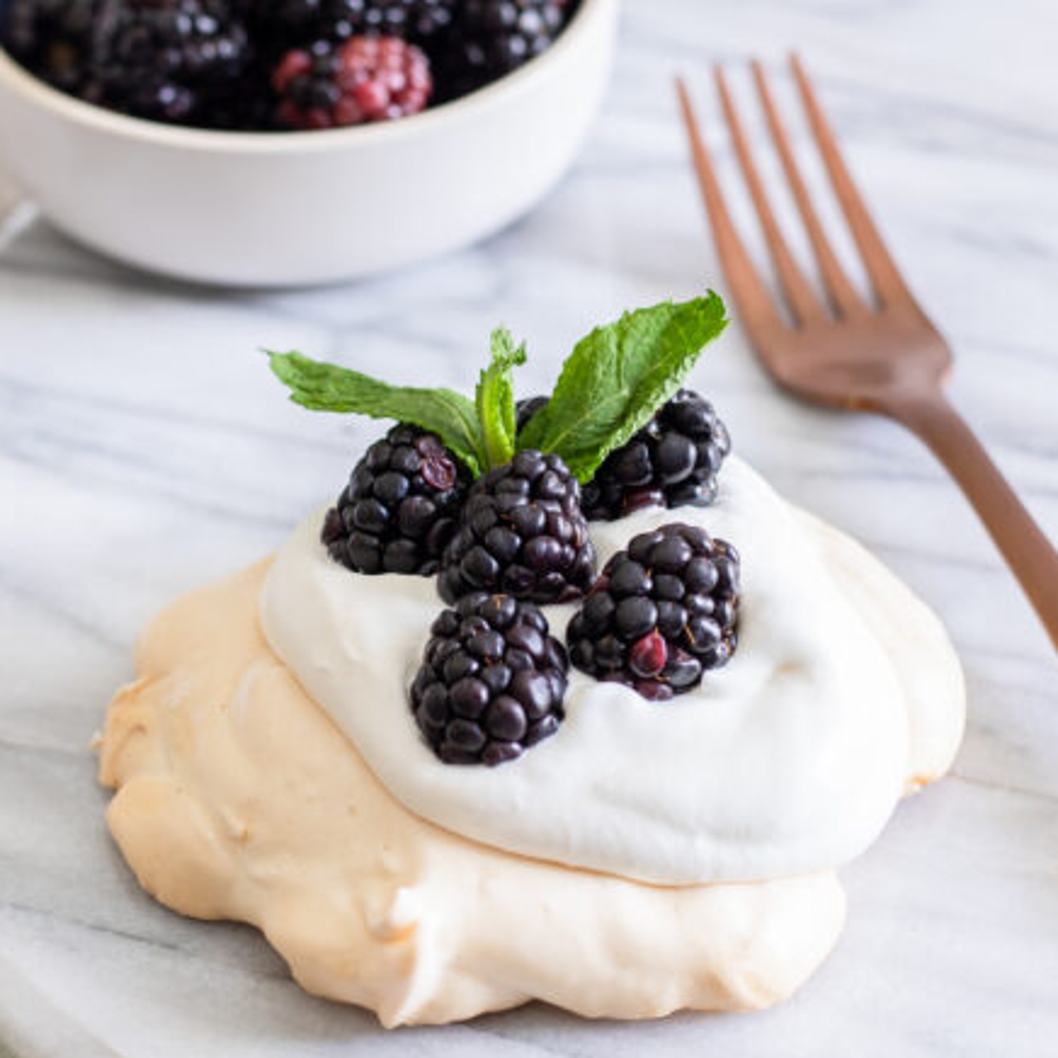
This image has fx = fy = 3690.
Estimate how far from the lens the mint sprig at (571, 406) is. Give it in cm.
Close to 46.4 cm.
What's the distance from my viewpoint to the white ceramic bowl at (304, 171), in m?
Approximately 0.550 m.
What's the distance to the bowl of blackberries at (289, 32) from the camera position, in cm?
About 55.1 cm.
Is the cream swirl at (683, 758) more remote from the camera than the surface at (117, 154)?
No.
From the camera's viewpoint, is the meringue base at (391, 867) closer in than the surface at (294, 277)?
Yes.
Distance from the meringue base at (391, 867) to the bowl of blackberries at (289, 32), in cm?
Around 15.8 cm.
